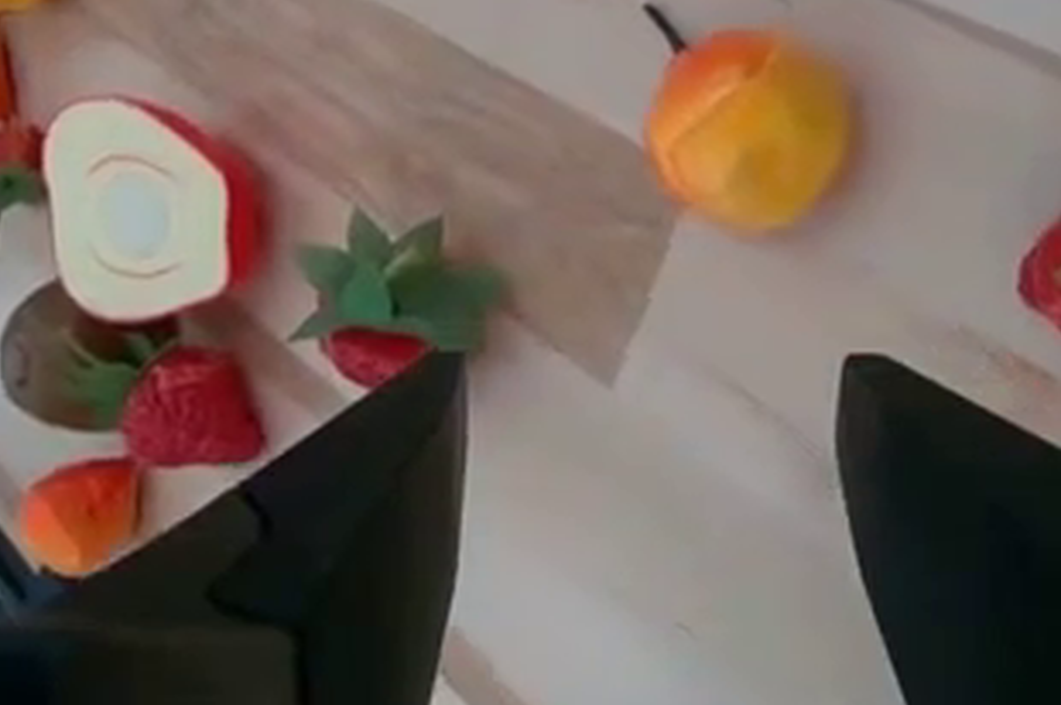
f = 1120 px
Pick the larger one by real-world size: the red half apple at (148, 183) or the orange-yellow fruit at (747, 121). The red half apple.
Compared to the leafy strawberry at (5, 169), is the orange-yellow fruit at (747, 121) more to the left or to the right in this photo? Right.
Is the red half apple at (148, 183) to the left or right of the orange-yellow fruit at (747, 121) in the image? Left.
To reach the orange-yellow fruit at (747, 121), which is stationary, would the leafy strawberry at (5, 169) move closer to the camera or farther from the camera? Closer.
